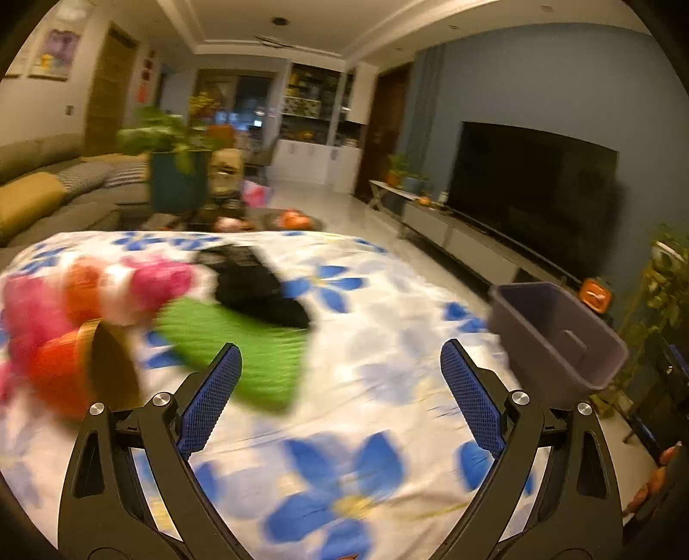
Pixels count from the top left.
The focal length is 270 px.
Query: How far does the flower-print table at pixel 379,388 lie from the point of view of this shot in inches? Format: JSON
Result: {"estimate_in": 7.1}
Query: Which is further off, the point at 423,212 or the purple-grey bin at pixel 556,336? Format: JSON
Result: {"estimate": "point at 423,212"}
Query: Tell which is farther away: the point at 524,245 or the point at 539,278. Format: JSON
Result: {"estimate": "point at 524,245"}
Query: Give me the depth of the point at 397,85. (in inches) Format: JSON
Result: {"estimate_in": 123.1}
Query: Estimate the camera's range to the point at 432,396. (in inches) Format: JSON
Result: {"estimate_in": 6.9}
